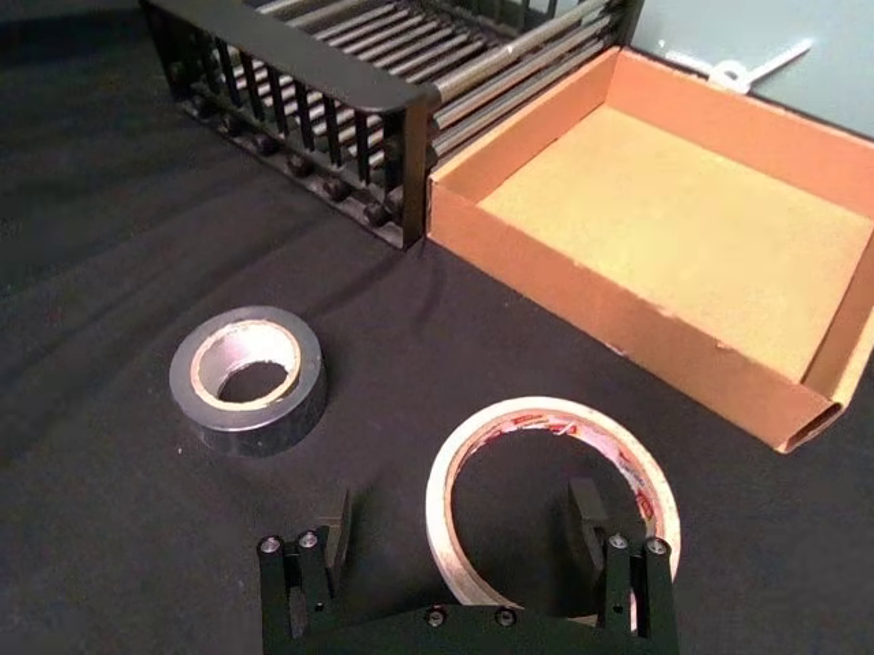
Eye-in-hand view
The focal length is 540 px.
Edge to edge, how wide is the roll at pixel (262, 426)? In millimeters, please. about 55 mm
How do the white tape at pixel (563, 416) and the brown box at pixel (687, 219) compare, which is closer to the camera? the white tape
